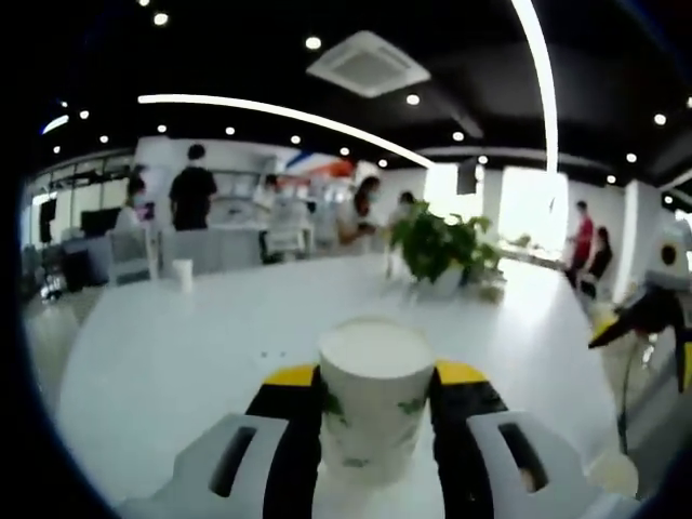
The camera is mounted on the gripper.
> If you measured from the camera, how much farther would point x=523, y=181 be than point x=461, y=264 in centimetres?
317.8 centimeters farther.
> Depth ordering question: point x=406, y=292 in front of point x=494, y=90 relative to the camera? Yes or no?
yes
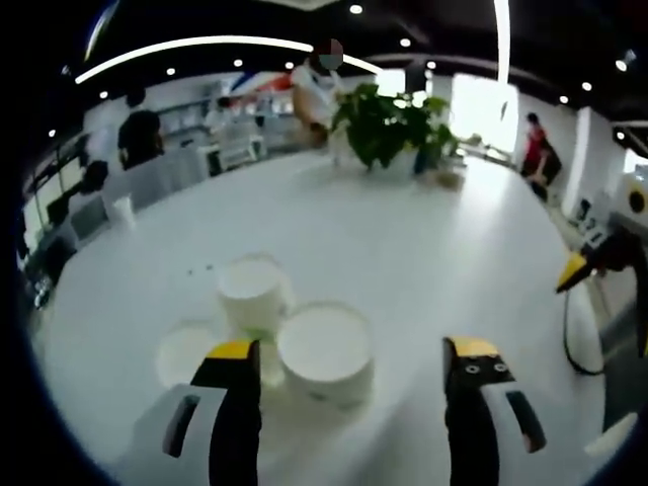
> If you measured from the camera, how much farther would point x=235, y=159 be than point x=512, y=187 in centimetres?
139.3 centimeters farther.
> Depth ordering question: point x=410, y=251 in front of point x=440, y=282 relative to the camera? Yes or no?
no
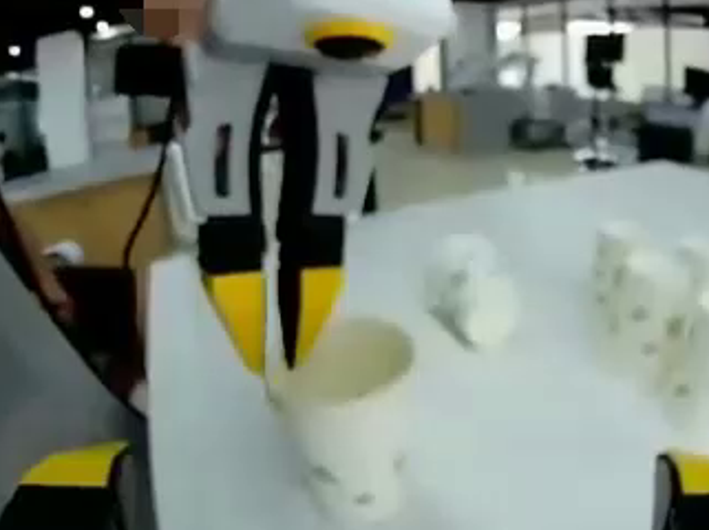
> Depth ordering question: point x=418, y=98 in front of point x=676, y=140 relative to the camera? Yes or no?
no
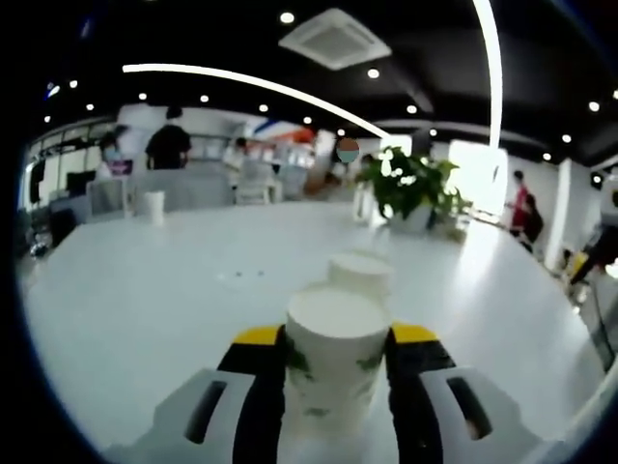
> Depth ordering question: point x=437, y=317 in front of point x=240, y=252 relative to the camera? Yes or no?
yes
